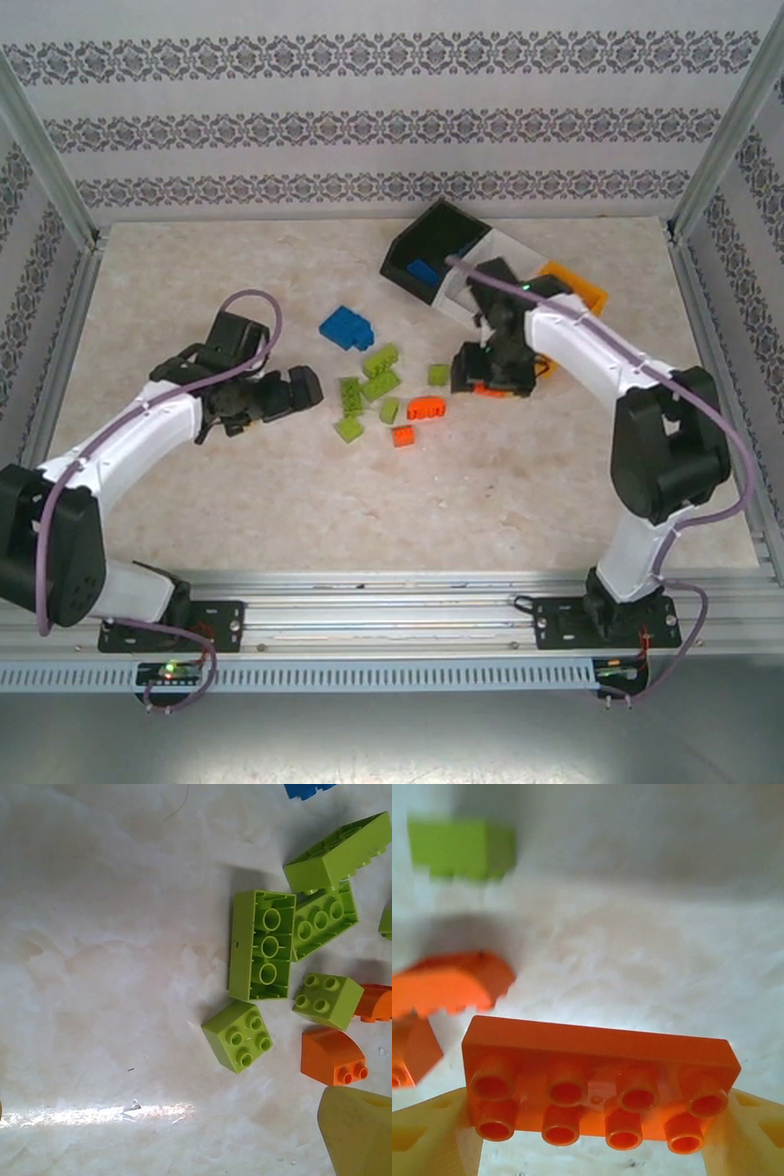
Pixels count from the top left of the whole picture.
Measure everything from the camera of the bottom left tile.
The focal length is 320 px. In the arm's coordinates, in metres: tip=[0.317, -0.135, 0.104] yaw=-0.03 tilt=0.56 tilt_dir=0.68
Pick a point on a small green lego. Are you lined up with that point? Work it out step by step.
Small green lego: pixel (237, 1035)
Where the gripper would land: (88, 1029)
Error right in the image ≈ 0.084 m
Error up in the image ≈ -0.006 m
Image right, in the arm's axes = (cos(yaw), sin(yaw)) = (cos(-0.03), sin(-0.03)) = (1.000, -0.030)
Image up, in the arm's axes = (-sin(yaw), cos(yaw)) = (0.030, 1.000)
Move = error right × image right + error up × image up = 0.084 × (1.000, -0.030) + (-0.006) × (0.030, 1.000) = (0.084, -0.009) m
Target = tip + move = (0.317, -0.135) + (0.084, -0.009) = (0.401, -0.144) m
Distance to move = √(0.084² + (-0.009)²) = 0.084 m
Lined up (within 0.02 m)? 0.084 ≥ 0.02, so no
